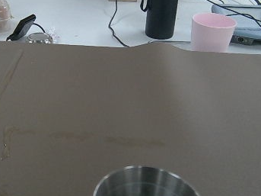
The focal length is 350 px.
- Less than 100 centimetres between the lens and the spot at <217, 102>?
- yes
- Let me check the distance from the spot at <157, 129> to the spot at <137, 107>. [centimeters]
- 4.5 centimetres
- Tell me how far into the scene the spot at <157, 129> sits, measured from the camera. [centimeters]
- 39.1 centimetres
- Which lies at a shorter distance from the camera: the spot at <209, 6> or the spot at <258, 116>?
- the spot at <258, 116>
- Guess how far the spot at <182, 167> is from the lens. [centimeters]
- 34.4 centimetres
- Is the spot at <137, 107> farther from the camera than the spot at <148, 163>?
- yes
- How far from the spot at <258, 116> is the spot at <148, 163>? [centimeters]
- 16.0 centimetres
